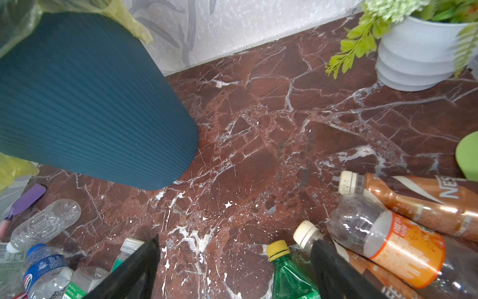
How far from the tips of my gripper is the orange label at (392, 240)? Answer in m.
Answer: 0.180 m
How far are the tips of the gripper jaws from the brown bottle at (426, 202)? Answer in m.
Answer: 0.224 m
